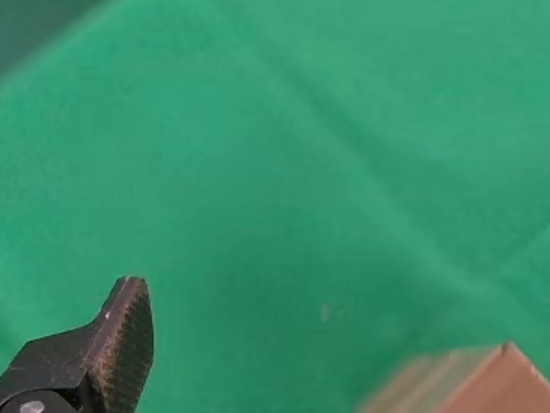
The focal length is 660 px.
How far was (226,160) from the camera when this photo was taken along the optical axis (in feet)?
1.524

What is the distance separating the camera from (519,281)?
0.438 meters

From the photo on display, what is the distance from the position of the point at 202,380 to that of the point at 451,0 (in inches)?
12.66

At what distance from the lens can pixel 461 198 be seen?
45.1 centimetres

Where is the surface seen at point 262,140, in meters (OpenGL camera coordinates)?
(-0.007, 0.045, -0.466)

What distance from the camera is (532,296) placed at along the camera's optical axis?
1.426 ft

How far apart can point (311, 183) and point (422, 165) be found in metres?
0.079

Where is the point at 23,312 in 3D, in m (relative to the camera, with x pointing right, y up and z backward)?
(-0.169, -0.073, -0.450)

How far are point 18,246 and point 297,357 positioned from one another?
0.205 meters

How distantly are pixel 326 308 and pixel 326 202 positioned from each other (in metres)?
0.073

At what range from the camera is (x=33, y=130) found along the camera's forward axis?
47.4cm

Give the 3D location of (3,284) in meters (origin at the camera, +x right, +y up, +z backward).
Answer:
(-0.184, -0.054, -0.455)

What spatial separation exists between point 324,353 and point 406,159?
0.480ft

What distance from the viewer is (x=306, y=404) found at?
0.430 meters

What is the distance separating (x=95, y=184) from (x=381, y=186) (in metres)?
0.198

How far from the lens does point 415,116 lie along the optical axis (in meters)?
0.464

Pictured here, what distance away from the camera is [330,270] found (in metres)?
0.447

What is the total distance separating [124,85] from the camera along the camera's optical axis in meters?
0.478
